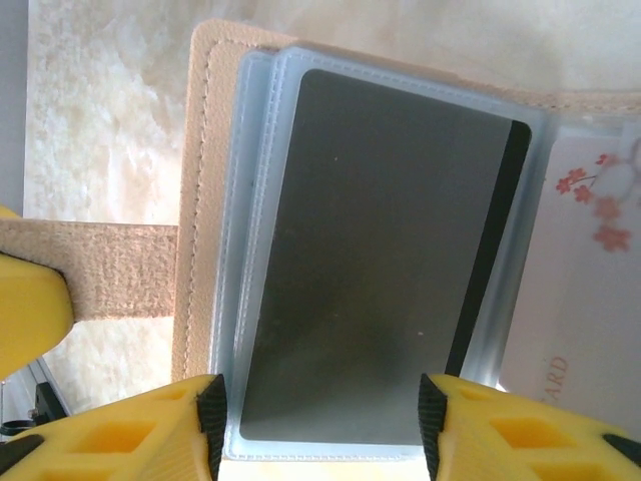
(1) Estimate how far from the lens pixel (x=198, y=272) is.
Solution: About 0.084 m.
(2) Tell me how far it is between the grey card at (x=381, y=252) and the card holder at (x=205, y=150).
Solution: About 0.044 m.
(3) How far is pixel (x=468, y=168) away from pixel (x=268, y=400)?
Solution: About 0.072 m.
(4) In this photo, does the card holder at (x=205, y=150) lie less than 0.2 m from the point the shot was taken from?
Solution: Yep.
